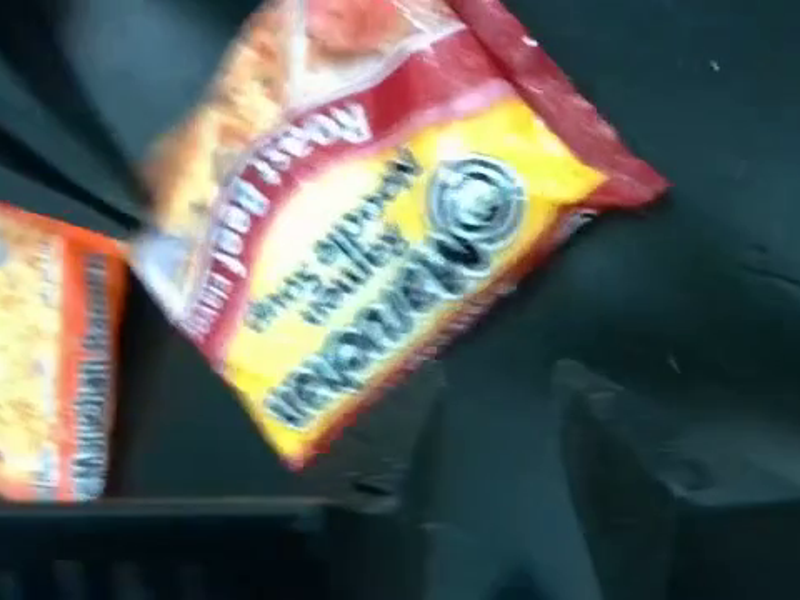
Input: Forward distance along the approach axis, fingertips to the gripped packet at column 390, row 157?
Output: 4.1 cm
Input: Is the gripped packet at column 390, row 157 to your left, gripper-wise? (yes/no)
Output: Yes
